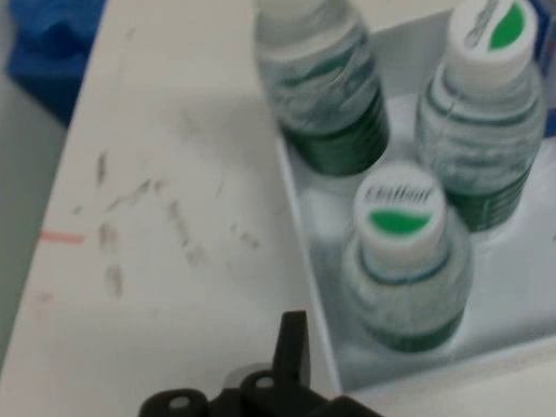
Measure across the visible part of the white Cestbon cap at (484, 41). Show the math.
True span ≈ 3.1 cm
Edges: (448, 41), (534, 41)
Span in pixels = 534 - 448 = 86 px
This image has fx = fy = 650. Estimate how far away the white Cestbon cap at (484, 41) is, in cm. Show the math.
Distance = focal length × true span / span in pixels = 650 × 3.1 / 86 = 23.4 cm
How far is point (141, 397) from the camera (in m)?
0.413
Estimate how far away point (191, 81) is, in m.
0.481
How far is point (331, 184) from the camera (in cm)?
41.2
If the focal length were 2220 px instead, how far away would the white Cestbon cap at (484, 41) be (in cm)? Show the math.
Distance = focal length × true span / span in pixels = 2220 × 3.1 / 86 = 80.0 cm
